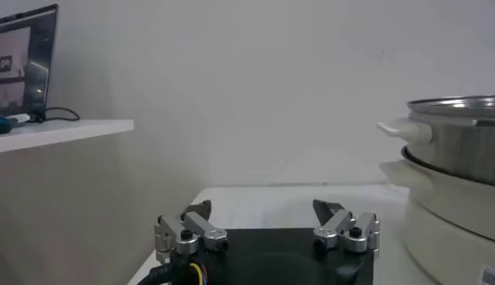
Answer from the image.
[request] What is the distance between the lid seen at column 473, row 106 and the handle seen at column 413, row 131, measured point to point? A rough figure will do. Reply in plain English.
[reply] The handle seen at column 413, row 131 lies at a distance from the lid seen at column 473, row 106 of about 6 cm.
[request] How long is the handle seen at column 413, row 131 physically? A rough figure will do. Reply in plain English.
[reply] At full length, the handle seen at column 413, row 131 measures close to 6 cm.
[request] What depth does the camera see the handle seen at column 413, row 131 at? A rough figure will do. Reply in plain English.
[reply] The handle seen at column 413, row 131 appears at a camera distance of 31 cm.
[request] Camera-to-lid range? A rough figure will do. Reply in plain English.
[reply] Looking through the camera, the lid is about 25 cm away.
